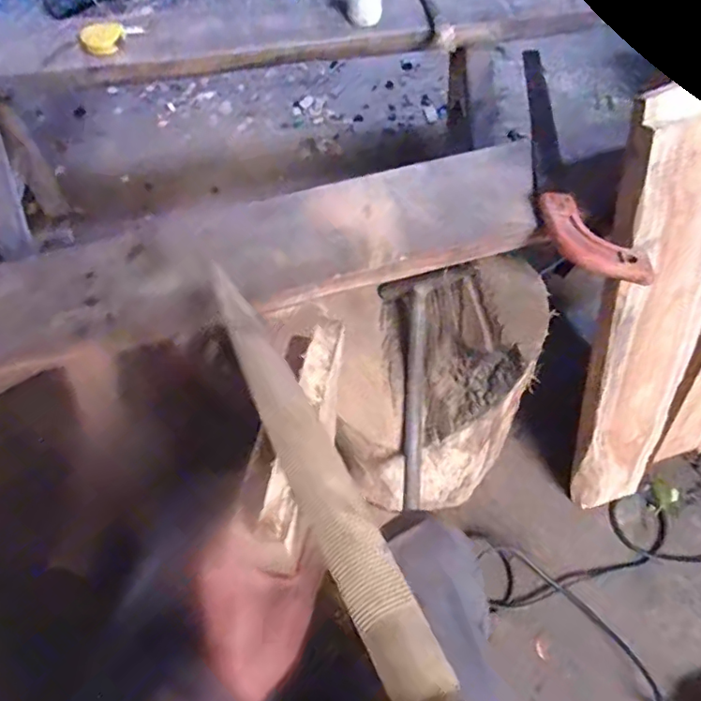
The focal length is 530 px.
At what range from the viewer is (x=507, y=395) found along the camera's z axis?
657mm

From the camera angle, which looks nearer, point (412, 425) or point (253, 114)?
point (412, 425)

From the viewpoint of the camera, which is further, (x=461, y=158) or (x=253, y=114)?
(x=253, y=114)

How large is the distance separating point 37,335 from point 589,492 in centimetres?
83.2

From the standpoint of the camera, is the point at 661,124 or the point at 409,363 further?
the point at 409,363

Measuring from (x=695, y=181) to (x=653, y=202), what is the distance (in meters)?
0.051

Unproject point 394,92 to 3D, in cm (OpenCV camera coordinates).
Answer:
(12.8, -75.8, 156.9)

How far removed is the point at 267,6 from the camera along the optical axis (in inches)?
80.63

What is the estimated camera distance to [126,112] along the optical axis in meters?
1.521

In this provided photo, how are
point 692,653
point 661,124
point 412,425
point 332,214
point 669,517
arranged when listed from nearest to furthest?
1. point 661,124
2. point 332,214
3. point 412,425
4. point 692,653
5. point 669,517

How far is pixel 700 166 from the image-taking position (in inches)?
21.43

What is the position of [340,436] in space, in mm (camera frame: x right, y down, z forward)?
(-13, 112, 697)

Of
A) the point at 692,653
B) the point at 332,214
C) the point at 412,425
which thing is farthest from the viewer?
the point at 692,653

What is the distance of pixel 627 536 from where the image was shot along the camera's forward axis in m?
0.927

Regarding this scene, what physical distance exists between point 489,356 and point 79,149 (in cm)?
141.2

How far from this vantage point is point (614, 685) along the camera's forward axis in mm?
814

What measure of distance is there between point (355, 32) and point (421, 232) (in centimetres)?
43.4

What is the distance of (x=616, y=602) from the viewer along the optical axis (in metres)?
0.865

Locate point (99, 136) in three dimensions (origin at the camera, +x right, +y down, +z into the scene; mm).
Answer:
(-718, -613, 1531)

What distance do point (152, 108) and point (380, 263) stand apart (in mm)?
1276

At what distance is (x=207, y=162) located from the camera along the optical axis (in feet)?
4.773

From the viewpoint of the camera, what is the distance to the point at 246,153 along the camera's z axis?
4.773ft

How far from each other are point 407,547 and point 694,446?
76.0 centimetres
